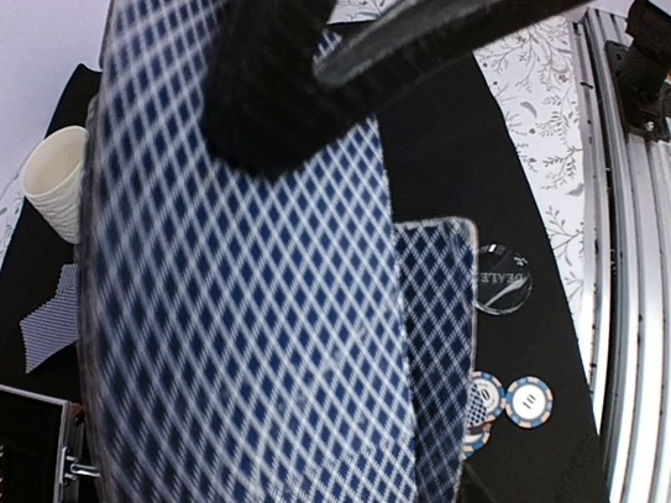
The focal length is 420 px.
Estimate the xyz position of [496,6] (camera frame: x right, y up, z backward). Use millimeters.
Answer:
(28, 44, -63)

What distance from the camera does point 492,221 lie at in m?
0.362

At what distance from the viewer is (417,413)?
7.4cm

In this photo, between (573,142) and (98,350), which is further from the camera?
(573,142)

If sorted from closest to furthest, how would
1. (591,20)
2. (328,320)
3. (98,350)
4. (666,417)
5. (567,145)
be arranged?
(98,350)
(328,320)
(666,417)
(567,145)
(591,20)

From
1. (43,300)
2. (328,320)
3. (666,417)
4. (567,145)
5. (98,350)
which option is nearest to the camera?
(98,350)

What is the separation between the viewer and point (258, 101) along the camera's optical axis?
2.12 inches

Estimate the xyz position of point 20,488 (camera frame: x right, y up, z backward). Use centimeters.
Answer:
(-28.9, -21.4, -26.7)

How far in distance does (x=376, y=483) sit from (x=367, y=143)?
0.060 meters

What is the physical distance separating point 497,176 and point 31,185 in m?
0.469

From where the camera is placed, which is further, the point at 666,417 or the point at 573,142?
the point at 573,142

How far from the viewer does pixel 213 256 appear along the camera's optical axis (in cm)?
5.2

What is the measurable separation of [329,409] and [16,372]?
17.08 inches

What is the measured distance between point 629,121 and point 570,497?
16.28 inches

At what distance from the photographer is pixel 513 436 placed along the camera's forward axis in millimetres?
273

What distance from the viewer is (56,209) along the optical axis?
13.56 inches

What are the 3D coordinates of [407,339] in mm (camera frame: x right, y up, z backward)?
(13, -17, -78)

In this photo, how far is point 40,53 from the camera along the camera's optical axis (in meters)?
0.453

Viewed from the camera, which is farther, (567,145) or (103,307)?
(567,145)

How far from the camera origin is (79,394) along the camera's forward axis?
1.045ft

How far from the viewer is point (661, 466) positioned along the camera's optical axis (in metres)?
0.239

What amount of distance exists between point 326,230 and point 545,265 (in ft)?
1.073

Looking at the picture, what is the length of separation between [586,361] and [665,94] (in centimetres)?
41.0
